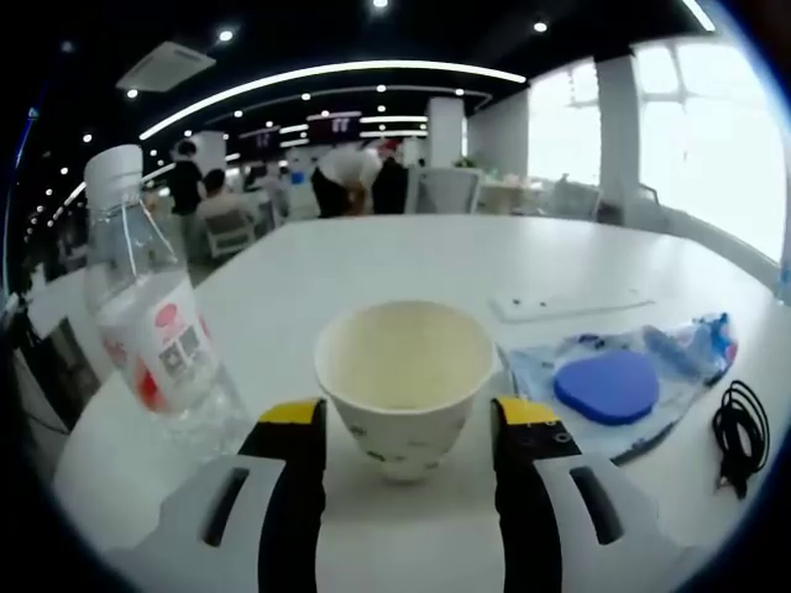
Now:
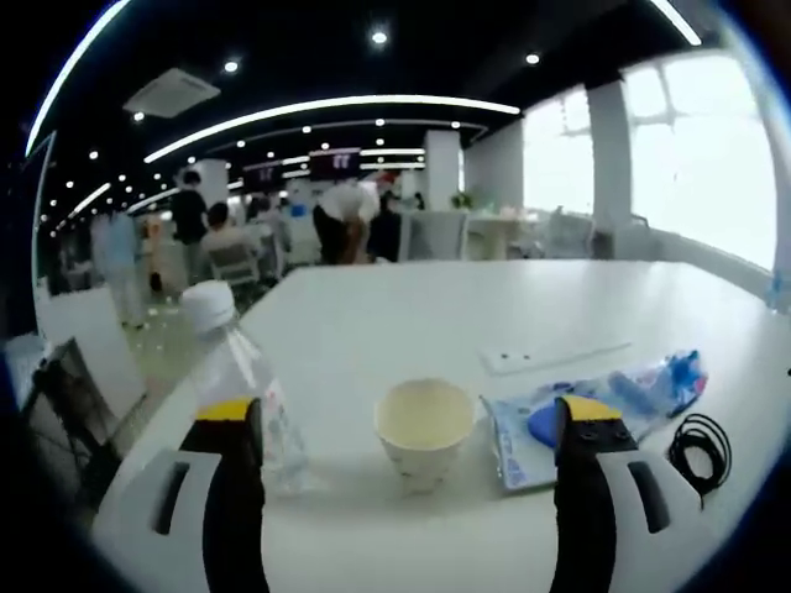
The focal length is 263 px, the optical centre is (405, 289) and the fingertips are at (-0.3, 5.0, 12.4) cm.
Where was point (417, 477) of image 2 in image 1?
[394, 459]
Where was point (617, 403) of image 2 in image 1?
[655, 362]
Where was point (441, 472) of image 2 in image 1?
[437, 451]
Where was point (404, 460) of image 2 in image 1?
[371, 431]
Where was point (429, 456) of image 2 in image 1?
[416, 423]
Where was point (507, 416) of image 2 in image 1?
[527, 371]
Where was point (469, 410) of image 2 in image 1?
[486, 350]
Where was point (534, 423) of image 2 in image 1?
[560, 381]
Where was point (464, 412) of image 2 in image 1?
[478, 350]
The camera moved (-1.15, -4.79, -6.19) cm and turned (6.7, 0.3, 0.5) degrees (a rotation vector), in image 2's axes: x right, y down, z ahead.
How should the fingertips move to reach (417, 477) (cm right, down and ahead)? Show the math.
Match in image 1: (394, 459)
Lens distortion: too large to triangulate
Estimated depth ≈ 15.1 cm
Right of the camera ≈ 0.8 cm
Down from the camera ≈ 13.3 cm
Offset = (right, down, depth) - fingertips = (0.8, 13.3, 15.1) - (-0.3, 5.0, 12.4) = (1.1, 8.3, 2.7) cm
Between the fingers? no
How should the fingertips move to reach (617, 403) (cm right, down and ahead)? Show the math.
Match in image 1: (655, 362)
Lens distortion: too large to triangulate
Estimated depth ≈ 20.5 cm
Right of the camera ≈ 24.2 cm
Down from the camera ≈ 13.1 cm
Offset = (right, down, depth) - fingertips = (24.2, 13.1, 20.5) - (-0.3, 5.0, 12.4) = (24.5, 8.1, 8.1) cm
Between the fingers? no
